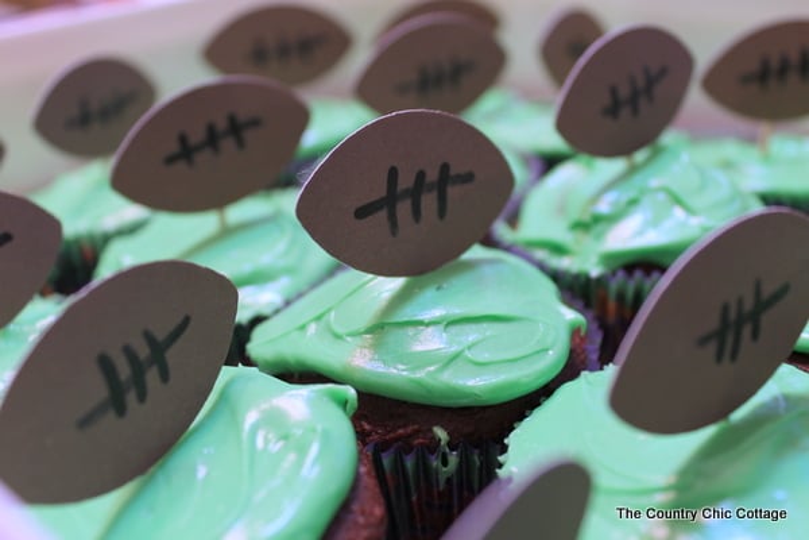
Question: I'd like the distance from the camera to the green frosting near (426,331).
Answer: Maybe 296 millimeters.

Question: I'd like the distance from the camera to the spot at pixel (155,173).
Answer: Maybe 334 millimeters.

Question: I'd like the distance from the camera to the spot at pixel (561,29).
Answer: Maybe 407 millimeters.

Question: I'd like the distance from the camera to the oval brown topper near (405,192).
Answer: Maybe 290 millimeters.

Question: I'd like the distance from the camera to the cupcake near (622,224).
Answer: Maybe 341 millimeters.

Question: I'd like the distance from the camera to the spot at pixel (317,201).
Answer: Maybe 277 millimeters.

